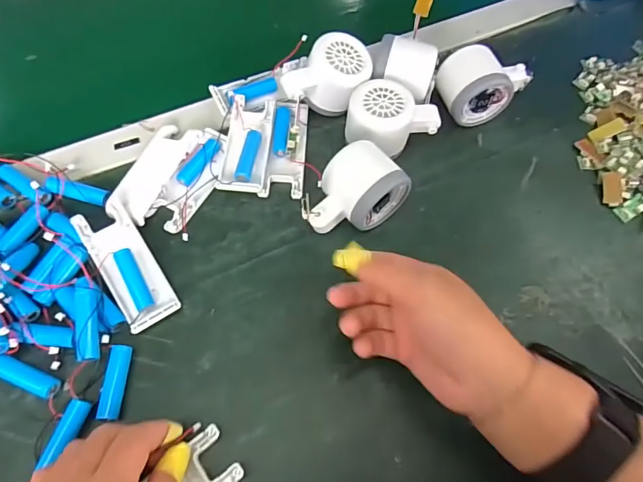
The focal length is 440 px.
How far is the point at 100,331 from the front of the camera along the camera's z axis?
0.32m

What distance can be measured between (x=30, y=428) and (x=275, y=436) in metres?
0.17

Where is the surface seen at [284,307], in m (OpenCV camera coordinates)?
(-0.029, 0.053, 0.348)

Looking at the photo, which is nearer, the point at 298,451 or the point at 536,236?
the point at 298,451

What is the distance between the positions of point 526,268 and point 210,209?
0.28 meters

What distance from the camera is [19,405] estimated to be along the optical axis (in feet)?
1.01

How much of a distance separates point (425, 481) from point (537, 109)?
14.59 inches

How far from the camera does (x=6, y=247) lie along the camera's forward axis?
1.118ft

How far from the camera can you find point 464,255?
14.77 inches

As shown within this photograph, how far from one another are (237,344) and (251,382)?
0.099ft

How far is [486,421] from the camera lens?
0.25m

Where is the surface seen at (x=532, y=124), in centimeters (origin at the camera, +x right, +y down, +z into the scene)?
(21.5, -11.9, 44.6)

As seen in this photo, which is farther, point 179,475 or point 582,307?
point 582,307

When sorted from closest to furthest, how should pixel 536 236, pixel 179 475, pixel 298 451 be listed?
pixel 179 475 < pixel 298 451 < pixel 536 236

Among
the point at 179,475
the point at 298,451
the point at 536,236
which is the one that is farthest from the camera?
the point at 536,236

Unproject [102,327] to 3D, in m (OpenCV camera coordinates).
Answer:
(-0.159, 0.063, 0.318)

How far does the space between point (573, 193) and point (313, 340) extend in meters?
0.28

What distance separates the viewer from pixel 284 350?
1.098ft

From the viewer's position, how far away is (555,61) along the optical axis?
19.07 inches

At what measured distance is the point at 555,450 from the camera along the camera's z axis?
0.763ft

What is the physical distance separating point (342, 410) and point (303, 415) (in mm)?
28

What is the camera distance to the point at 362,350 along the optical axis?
285 mm
